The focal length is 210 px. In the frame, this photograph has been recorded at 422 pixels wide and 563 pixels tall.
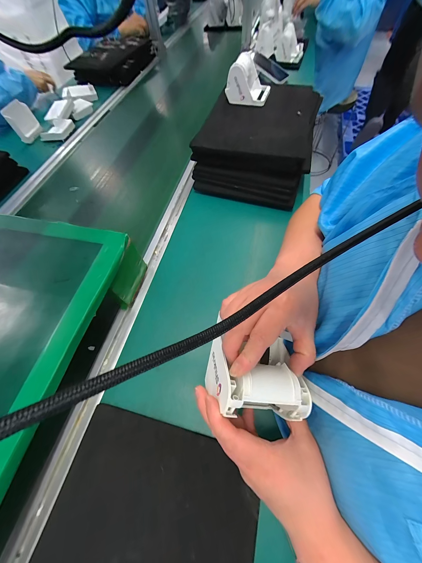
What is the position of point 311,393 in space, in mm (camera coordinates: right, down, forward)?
(102, 114, 210)

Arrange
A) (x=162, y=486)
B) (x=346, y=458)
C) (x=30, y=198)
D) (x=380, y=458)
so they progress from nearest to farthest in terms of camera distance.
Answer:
(x=380, y=458) → (x=346, y=458) → (x=162, y=486) → (x=30, y=198)

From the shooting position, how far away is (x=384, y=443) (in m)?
0.155

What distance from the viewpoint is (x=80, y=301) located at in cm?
29.5

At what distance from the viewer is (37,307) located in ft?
0.993

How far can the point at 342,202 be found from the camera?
0.886 feet

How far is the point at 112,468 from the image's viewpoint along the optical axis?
0.268 m

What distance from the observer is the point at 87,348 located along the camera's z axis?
36.5cm

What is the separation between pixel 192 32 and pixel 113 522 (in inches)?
76.30

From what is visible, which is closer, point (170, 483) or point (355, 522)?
point (355, 522)

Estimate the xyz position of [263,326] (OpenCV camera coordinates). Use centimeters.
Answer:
(4.8, 4.1, 18.9)

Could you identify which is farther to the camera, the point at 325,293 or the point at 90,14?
the point at 90,14

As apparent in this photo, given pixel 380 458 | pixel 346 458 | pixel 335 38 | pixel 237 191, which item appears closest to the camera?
pixel 380 458

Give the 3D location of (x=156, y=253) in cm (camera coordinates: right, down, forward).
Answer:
(-12.2, -6.3, 46.1)

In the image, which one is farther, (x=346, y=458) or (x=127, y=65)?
(x=127, y=65)

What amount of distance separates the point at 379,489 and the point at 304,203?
0.357 m

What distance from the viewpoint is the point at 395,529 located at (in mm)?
146

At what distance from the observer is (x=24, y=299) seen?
12.11 inches

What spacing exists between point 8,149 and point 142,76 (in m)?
0.644

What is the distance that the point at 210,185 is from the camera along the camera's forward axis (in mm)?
526

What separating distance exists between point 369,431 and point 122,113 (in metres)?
1.193

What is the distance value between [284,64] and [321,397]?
4.136 feet

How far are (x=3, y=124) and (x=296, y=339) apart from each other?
1211 millimetres
